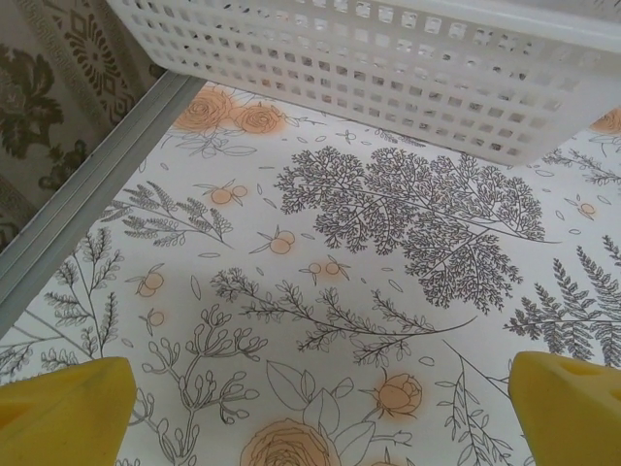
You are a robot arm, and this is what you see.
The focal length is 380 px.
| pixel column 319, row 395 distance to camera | 164 millimetres |
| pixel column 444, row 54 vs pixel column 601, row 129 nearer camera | Pixel column 444, row 54 |
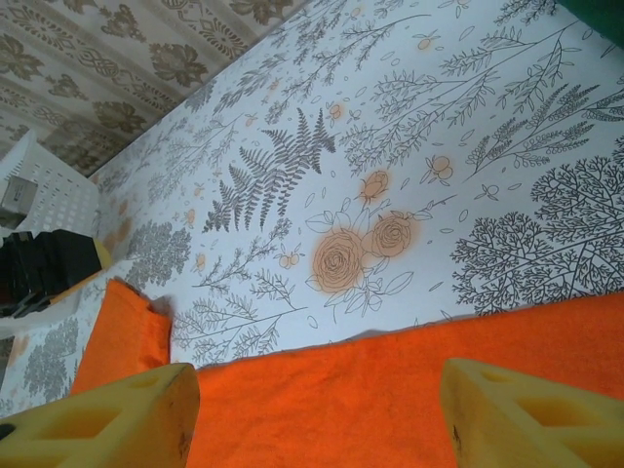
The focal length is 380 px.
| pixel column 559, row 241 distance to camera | 179 millimetres |
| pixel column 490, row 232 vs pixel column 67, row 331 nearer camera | Pixel column 490, row 232 |
